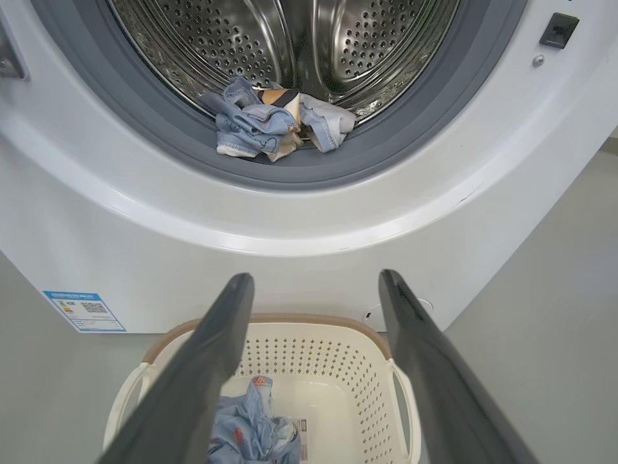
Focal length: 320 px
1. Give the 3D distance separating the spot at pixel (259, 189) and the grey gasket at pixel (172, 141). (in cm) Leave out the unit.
8
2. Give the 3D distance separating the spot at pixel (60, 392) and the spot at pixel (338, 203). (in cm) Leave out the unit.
43
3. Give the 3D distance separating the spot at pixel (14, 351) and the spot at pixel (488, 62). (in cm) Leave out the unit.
65
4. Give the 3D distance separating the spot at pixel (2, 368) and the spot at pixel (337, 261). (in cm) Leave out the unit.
47
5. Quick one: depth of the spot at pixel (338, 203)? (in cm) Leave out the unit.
32
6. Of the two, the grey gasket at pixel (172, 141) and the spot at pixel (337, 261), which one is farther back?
spot at pixel (337, 261)
